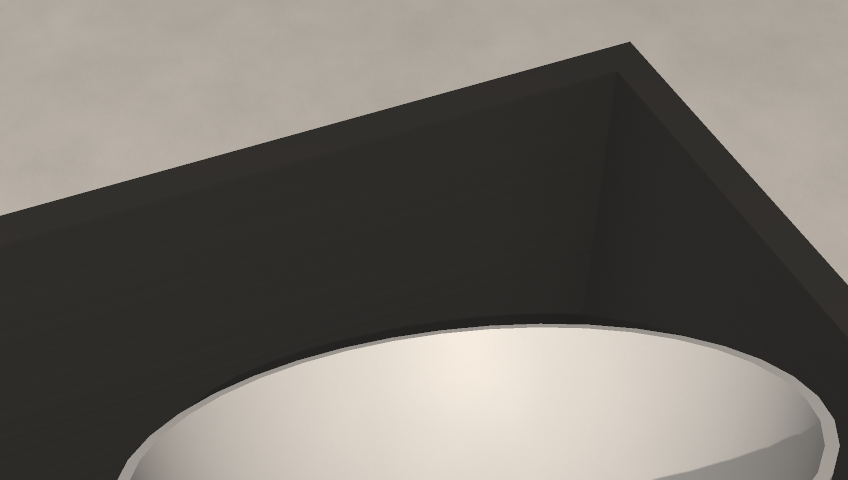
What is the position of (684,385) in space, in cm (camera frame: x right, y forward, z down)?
(6.7, 37.4, 3.7)

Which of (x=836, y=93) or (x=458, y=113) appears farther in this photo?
(x=836, y=93)

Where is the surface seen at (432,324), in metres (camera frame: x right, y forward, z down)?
(0.003, 0.476, 0.028)

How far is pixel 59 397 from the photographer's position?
42.4 centimetres

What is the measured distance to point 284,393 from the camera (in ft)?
1.263

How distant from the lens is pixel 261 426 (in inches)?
14.91

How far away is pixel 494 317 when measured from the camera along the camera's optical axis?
0.488m

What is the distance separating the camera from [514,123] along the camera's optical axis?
42.9 cm

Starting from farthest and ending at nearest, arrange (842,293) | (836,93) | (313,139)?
(836,93) > (313,139) > (842,293)

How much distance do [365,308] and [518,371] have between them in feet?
0.243

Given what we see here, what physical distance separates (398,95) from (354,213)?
270 millimetres

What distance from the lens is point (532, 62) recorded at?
708 mm

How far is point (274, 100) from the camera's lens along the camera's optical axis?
2.245 feet

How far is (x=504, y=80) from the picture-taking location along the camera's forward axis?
1.404 ft

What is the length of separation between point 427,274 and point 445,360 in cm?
6.2

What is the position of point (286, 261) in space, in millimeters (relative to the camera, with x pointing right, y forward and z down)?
(-40, 427, 6)

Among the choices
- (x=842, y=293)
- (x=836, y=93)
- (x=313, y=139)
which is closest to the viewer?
(x=842, y=293)

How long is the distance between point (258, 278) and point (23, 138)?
0.909ft

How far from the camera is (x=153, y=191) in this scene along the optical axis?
0.392 meters

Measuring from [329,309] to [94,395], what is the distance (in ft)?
0.246

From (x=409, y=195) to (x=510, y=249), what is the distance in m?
0.052

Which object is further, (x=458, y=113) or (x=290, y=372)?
(x=458, y=113)

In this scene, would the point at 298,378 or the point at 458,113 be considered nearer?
the point at 298,378
